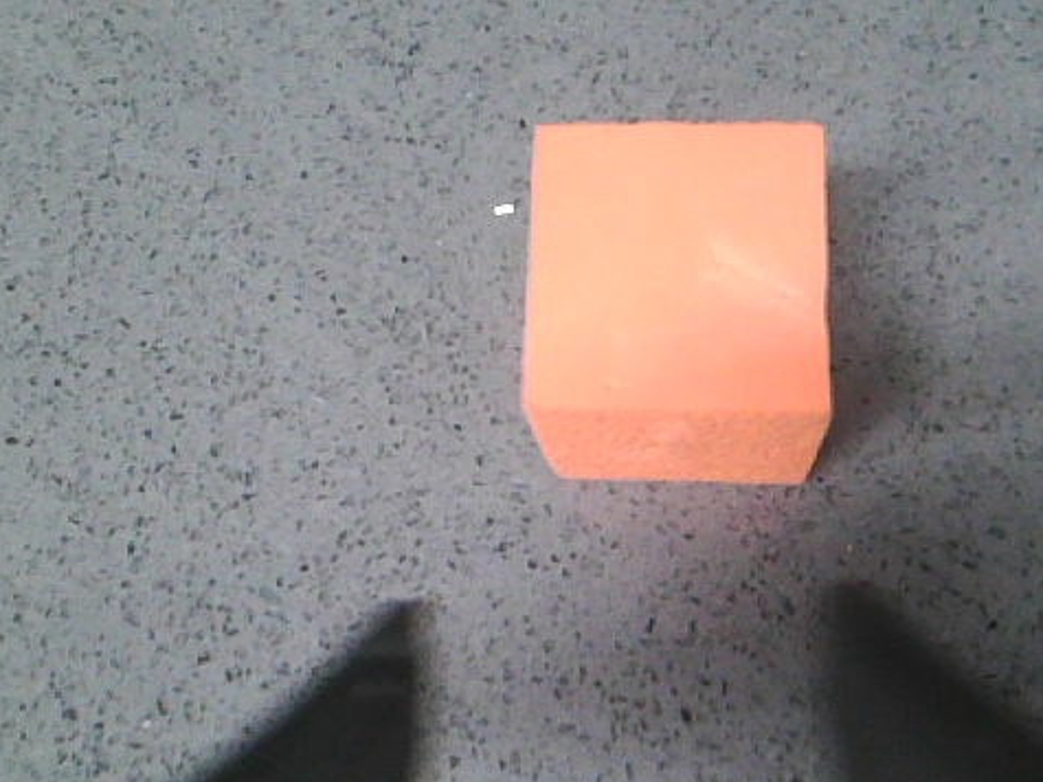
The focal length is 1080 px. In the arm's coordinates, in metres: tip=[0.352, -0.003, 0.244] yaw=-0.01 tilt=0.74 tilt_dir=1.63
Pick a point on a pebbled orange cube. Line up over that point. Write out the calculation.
Pebbled orange cube: pixel (679, 233)
Spot straight below the gripper: (685, 746)
Error right in the image: about 0.004 m
Error up in the image: about 0.093 m
Image right, in the arm's axes = (cos(yaw), sin(yaw)) = (cos(-0.01), sin(-0.01)) = (1.000, -0.010)
Image up, in the arm's axes = (-sin(yaw), cos(yaw)) = (0.010, 1.000)
Move = error right * image right + error up * image up = 0.004 * (1.000, -0.010) + 0.093 * (0.010, 1.000) = (0.005, 0.093) m
Target = tip + move = (0.352, -0.003) + (0.005, 0.093) = (0.357, 0.090) m
Length of the move = sqrt(0.005^2 + 0.093^2) = 0.093 m
Already lined up (within 0.02 m)? 0.093 >= 0.02, so no
